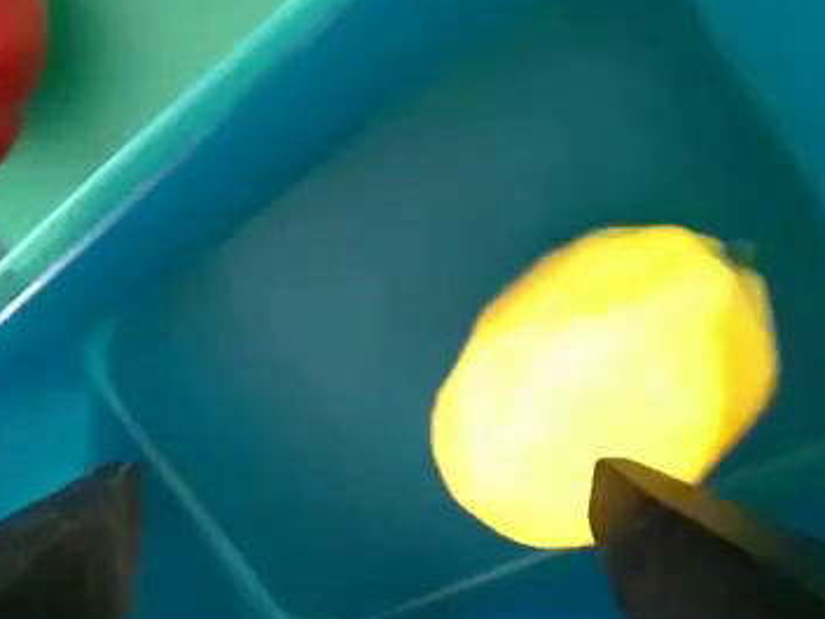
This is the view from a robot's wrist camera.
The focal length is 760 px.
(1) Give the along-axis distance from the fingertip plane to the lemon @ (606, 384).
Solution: 1.9 cm along the approach axis.
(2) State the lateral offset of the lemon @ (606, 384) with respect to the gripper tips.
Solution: That's 3.8 cm right.
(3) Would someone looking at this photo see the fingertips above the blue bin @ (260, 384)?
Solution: No.
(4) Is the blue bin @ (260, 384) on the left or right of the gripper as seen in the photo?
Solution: The answer is left.
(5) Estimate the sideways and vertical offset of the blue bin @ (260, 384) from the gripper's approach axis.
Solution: Move 2.4 cm left and 2.1 cm down.
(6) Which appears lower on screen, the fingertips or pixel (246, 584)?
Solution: Pixel (246, 584) is lower in the image.
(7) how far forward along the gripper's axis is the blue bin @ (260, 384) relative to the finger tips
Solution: Roughly 9.0 cm.
